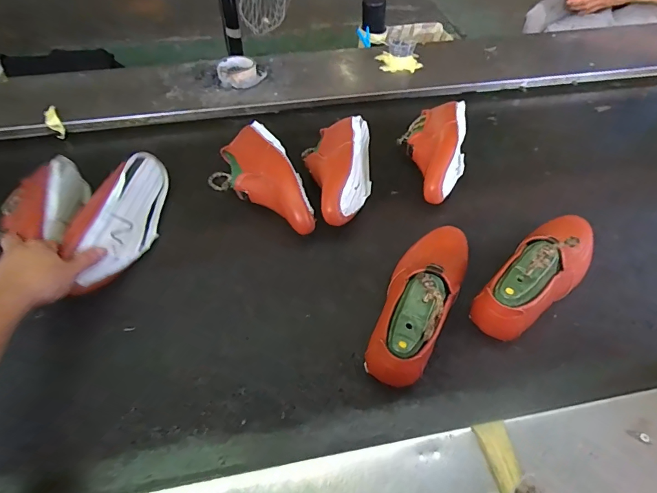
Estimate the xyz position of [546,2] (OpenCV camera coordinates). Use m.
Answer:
(0.679, -0.760, 1.287)

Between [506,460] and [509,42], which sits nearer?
[506,460]

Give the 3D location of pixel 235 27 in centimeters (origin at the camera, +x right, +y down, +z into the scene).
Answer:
(-25.4, -59.1, 109.7)

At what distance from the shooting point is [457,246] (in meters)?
0.604

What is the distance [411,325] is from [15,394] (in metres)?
0.479

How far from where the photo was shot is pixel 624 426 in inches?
17.80

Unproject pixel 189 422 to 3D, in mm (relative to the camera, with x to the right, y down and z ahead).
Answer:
(-166, 208, 480)

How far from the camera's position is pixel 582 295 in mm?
603

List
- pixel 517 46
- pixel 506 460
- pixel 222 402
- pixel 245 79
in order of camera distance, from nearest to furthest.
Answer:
pixel 506 460
pixel 222 402
pixel 245 79
pixel 517 46

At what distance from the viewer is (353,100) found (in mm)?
890

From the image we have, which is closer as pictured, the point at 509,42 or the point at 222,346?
the point at 222,346

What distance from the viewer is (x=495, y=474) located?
41.4 centimetres

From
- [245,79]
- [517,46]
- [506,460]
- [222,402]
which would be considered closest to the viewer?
[506,460]

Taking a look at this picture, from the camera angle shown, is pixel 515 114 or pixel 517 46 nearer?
pixel 515 114

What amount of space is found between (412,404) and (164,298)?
1.200 ft

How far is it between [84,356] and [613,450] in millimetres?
628

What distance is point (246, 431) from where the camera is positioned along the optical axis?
1.566ft

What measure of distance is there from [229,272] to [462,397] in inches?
14.59

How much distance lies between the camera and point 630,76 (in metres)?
0.998

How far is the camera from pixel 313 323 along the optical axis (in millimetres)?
563

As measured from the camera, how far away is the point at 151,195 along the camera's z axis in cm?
67.8

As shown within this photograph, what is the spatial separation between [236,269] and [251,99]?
43.0 centimetres

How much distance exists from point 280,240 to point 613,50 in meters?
1.310
